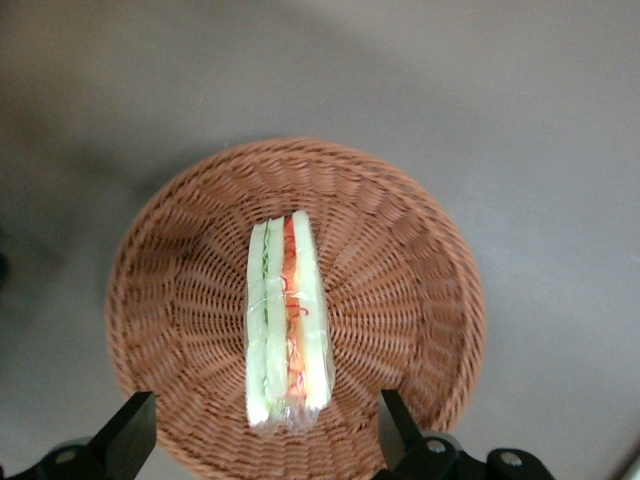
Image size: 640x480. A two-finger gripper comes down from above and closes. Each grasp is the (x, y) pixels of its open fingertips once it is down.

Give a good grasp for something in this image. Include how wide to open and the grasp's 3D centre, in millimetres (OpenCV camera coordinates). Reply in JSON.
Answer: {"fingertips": [[226, 358], [347, 334]], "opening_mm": 81, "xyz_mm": [-24, 66, 251]}

